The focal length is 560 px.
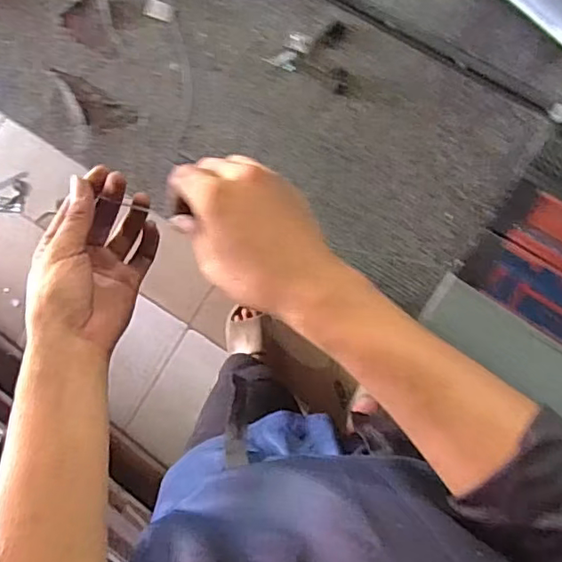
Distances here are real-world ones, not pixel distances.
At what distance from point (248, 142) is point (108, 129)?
139mm

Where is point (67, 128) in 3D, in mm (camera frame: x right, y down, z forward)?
(-209, -150, 532)

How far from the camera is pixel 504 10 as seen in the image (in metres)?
0.484

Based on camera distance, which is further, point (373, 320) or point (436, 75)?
point (436, 75)

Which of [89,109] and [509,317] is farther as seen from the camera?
[89,109]

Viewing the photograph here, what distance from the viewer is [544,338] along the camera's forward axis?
47.2 cm

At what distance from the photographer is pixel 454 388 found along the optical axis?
1.141 feet

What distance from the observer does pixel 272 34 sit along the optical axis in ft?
1.673

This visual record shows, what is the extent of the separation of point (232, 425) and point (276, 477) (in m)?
0.194

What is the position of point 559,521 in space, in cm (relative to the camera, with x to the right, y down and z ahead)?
(15.2, 13.1, 32.1)

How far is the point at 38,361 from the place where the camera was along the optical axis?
0.402m

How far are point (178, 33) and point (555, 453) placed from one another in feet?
1.515

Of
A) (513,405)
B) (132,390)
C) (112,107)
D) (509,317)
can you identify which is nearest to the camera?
(513,405)

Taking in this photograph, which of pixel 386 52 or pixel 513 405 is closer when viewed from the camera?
pixel 513 405

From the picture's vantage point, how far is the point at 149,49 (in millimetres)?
524

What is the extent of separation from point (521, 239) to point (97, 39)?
0.433 m

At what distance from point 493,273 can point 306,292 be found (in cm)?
19.7

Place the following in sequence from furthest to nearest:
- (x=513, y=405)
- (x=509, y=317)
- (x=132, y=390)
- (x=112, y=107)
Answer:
(x=132, y=390), (x=112, y=107), (x=509, y=317), (x=513, y=405)

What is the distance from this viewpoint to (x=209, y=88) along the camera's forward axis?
51.9cm

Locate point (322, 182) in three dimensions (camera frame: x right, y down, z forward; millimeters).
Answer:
(37, -91, 508)

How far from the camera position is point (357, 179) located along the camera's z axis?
19.85 inches

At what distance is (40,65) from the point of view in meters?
0.536

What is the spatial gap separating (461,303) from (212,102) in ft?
0.952
